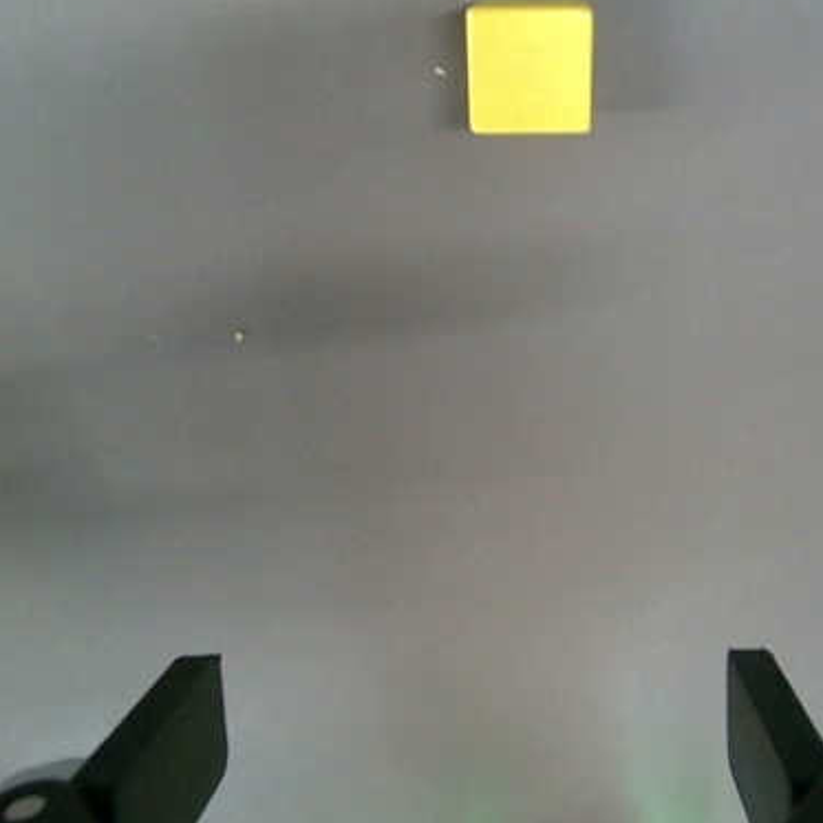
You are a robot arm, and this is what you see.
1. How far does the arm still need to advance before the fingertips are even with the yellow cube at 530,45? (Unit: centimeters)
The yellow cube at 530,45 is 19 cm ahead.
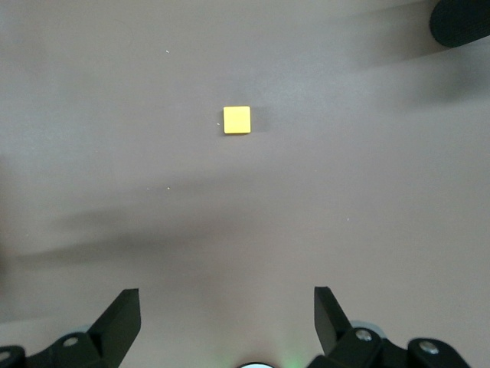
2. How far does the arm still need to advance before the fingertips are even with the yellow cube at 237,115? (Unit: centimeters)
The yellow cube at 237,115 is 42 cm ahead.
